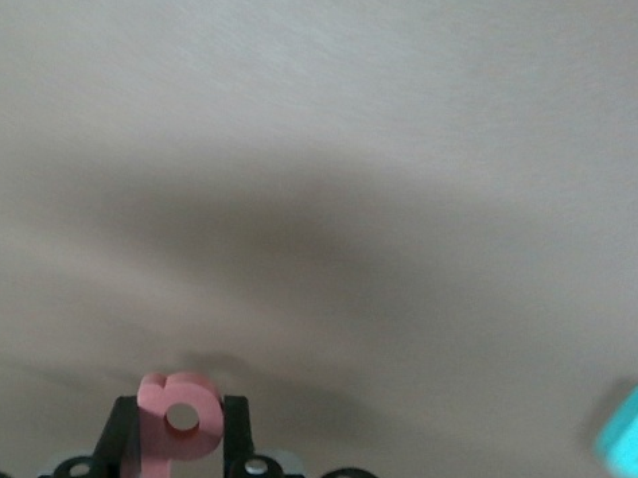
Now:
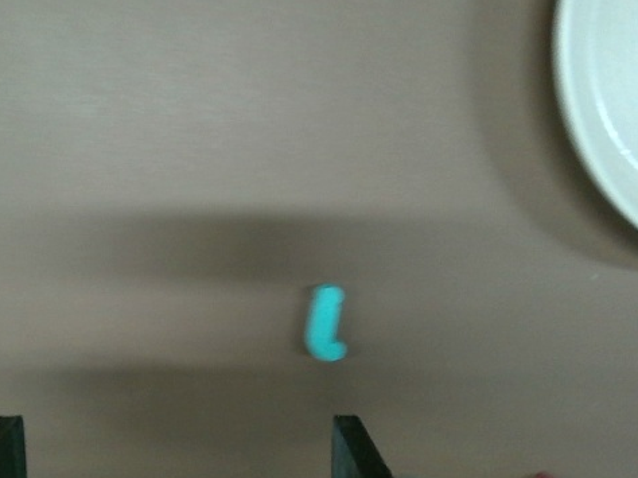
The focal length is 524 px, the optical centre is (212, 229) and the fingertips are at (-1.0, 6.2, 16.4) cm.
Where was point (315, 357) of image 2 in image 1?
[612, 472]
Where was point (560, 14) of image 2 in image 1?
out of view
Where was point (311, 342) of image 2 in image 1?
[616, 454]
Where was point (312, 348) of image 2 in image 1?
[616, 461]
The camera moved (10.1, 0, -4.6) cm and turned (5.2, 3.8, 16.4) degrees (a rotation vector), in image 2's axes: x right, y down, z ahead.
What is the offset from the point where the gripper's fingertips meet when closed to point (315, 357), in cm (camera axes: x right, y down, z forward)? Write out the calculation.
Match in image 1: (612, 472)
Lens distortion: small
Corrected for the turn = (612, 472) rotated by (-5.2, -3.8, -16.4) degrees = (630, 399)
Disparity in x = 630 - 315 = 315 px
Pixels from centre = 630 - 212 = 418 px
Depth = (focal length * move right - pixels from centre * move ahead) / disparity = (524 * 10.1 - 418 * (-4.6)) / 315 = (5292.4 - (-1922.8)) / 315 = 7215.2 / 315 = 22.9 cm
Right of the camera = (x - centre x) * depth / focal length = (315 - 212) * 22.9 / 524 = 4.5 cm
Down from the camera = (y - centre y) * depth / focal length = (357 - 229) * 22.9 / 524 = 5.6 cm
From the fingertips = (right, down, depth) - fingertips = (4.5, 5.6, 22.9) - (-1.0, 6.2, 16.4) = (5.5, -0.6, 6.5) cm
Between the fingers? no
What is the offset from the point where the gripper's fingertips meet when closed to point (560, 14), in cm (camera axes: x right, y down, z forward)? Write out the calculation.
Match in image 1: out of view, so can't triangulate
Depth ~ 20.6 cm
Right of the camera ~ 13.9 cm
Down from the camera ~ -8.6 cm
From the fingertips = (right, down, depth) - fingertips = (13.9, -8.6, 20.6) - (-1.0, 6.2, 16.4) = (14.9, -14.8, 4.2) cm
Between the fingers? no
